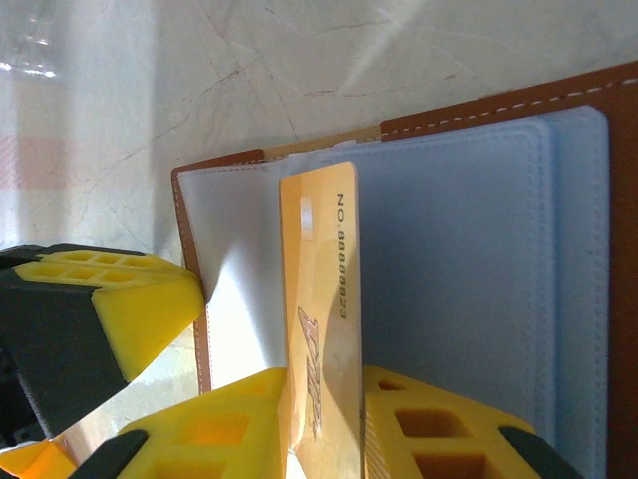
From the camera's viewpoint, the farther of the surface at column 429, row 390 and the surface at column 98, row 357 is the surface at column 98, row 357.
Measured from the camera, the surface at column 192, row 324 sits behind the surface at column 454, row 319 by ninety-one millimetres.
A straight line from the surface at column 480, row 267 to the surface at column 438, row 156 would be twenty-six millimetres long.
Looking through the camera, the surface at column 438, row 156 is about eighty-six millimetres away.
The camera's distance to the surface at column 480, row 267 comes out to eighty-two millimetres.
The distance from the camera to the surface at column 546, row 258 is seventy-three millimetres.
